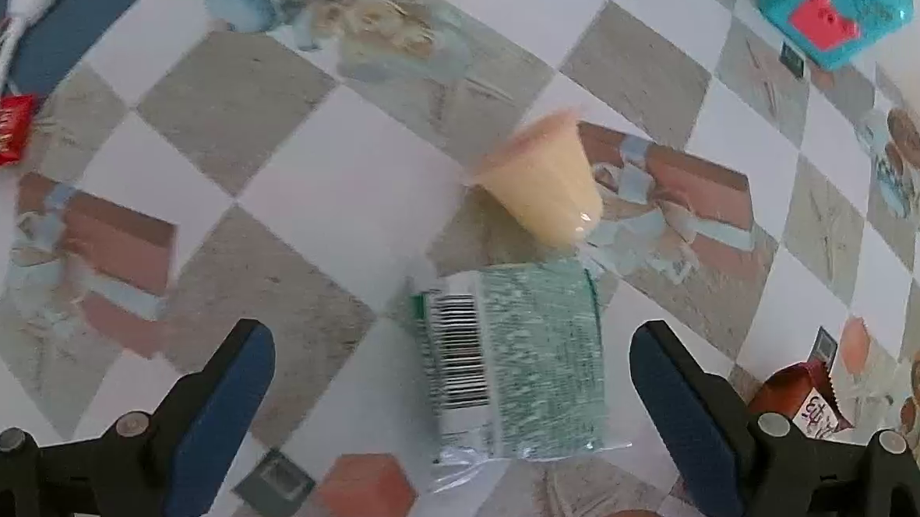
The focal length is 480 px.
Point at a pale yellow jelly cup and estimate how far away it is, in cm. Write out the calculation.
Position in the image: (545, 182)
Edge pixels: (515, 220), (582, 144)
Size in pixels = √((582 - 515)² + (220 - 144)²) = 101 px
Real size ≈ 3.3 cm
Distance from the camera = focal length · real size / size in pixels = 480 · 3.3 / 101 = 15.7 cm
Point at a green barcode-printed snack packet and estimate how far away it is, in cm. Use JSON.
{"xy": [518, 361], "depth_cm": 13.2}
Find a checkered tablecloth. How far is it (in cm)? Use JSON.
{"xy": [296, 167], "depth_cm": 16.9}
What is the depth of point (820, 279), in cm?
18.5
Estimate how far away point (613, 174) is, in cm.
18.6
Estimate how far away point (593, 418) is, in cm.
12.9
